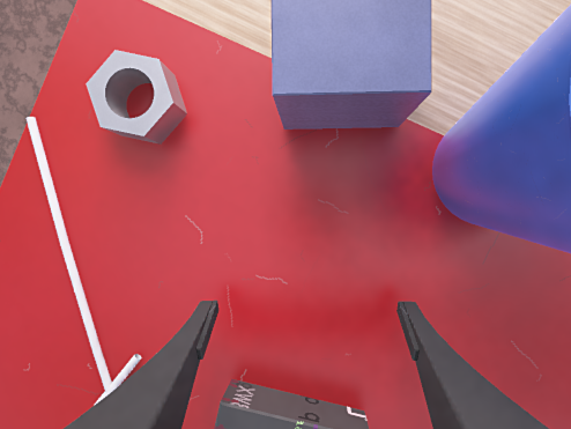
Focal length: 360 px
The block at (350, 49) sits 12 centimetres from the camera.
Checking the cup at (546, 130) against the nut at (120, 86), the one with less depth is the cup.
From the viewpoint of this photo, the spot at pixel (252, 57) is 17 centimetres away.
